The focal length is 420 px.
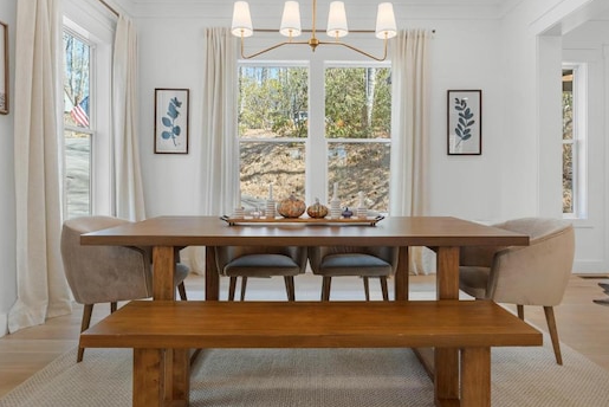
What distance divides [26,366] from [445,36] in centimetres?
453

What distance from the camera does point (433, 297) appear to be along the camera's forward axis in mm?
3583

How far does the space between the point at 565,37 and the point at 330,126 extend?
8.94 ft

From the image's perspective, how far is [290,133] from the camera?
15.1ft

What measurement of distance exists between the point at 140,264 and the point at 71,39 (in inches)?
100

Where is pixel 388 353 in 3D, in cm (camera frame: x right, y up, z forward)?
(49, -87, 247)

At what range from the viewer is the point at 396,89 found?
4.35 meters

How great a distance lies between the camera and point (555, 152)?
372 cm

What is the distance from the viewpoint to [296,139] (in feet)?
15.1

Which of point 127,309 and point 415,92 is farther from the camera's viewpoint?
point 415,92

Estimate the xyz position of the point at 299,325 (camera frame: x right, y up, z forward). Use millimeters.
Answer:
(-16, -433, 1506)

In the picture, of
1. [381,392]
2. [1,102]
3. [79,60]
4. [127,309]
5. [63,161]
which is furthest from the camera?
[79,60]

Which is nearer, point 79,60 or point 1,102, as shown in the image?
point 1,102

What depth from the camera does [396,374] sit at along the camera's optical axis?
7.20 feet

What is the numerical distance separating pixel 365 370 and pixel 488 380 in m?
0.84

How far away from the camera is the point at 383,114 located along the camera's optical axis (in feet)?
15.1

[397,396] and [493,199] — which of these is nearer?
[397,396]

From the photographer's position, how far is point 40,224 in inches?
114

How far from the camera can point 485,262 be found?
105 inches

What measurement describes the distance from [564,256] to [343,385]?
131 centimetres

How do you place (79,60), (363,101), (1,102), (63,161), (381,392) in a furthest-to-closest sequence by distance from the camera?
(363,101), (79,60), (63,161), (1,102), (381,392)

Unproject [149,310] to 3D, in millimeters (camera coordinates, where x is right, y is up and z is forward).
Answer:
(-610, -421, 1691)

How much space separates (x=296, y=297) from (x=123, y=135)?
7.46 ft
